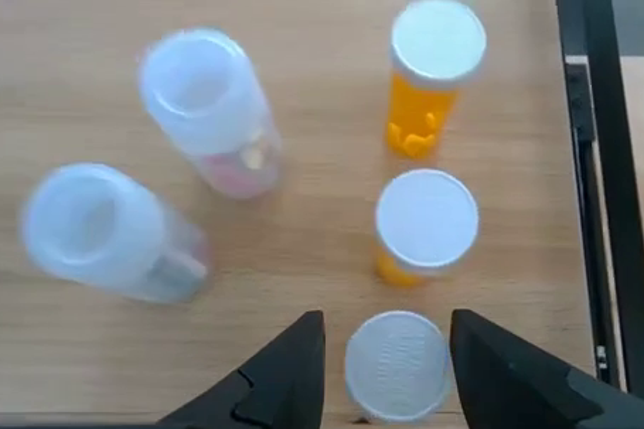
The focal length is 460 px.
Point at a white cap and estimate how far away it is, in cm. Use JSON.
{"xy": [397, 354], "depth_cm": 10.5}
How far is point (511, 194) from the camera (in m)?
0.182
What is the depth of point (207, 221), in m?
0.180
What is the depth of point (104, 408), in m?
0.166
